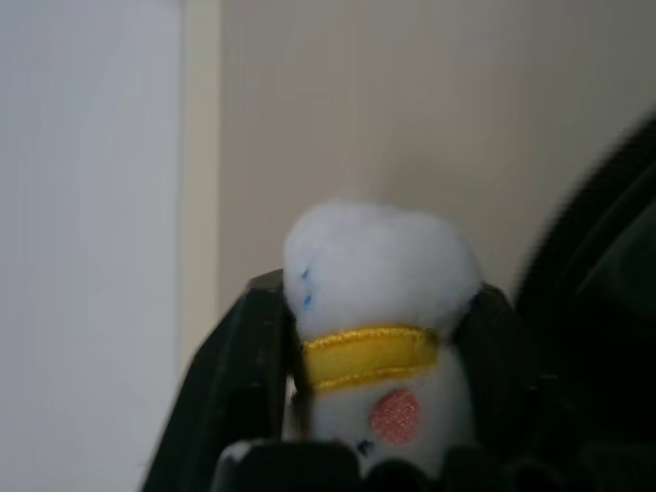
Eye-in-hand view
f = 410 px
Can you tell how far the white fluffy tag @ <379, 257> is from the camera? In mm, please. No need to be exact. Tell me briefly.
73 millimetres.
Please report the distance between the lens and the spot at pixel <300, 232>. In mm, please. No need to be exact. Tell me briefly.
82 millimetres from the camera.
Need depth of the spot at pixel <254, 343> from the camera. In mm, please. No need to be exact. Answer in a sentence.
I'd say 66 millimetres.
